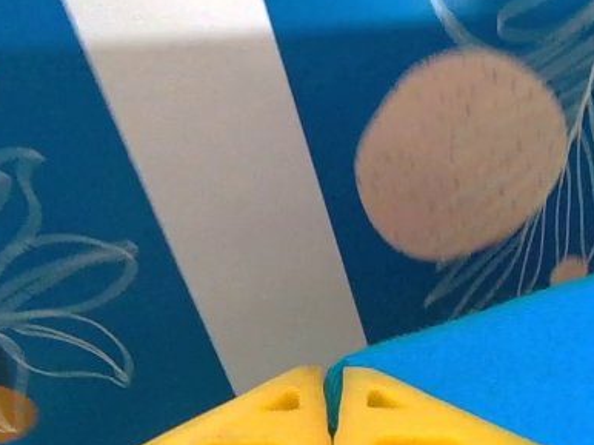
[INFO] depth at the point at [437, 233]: 19.4 inches
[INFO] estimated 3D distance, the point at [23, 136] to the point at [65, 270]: 4.3 inches
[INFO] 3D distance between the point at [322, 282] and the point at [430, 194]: 4.4 inches
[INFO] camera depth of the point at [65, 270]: 18.5 inches
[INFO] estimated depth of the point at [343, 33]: 16.2 inches
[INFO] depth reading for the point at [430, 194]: 18.7 inches
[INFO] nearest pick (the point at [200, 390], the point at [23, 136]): the point at [23, 136]
